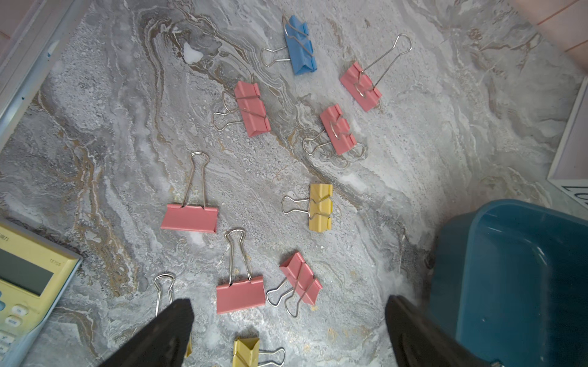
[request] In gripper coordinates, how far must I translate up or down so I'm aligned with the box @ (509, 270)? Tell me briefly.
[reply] Move 13.3 cm down.
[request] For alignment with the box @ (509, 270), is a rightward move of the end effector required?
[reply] Yes.
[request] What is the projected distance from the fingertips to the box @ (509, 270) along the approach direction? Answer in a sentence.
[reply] Only counting the approach direction, the box @ (509, 270) is forward of the fingertip plane by 14.0 cm.
